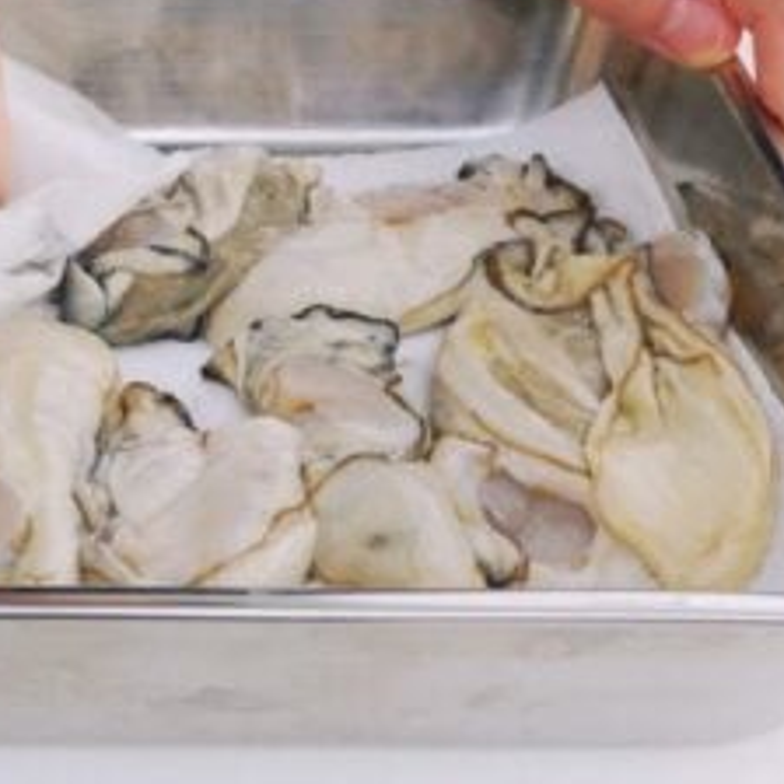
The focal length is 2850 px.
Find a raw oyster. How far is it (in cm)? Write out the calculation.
Pixel: (393, 246)
Edges: (208, 320), (568, 183)
Size in the image = sqrt((568 - 208)**2 + (320 - 183)**2) = 385 px
Actual size ~ 6.9 cm
Depth = focal length * actual size / size in the image = 2850 * 6.9 / 385 = 51.1 cm
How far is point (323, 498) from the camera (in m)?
0.456
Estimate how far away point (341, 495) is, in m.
0.455
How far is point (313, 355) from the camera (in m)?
0.486
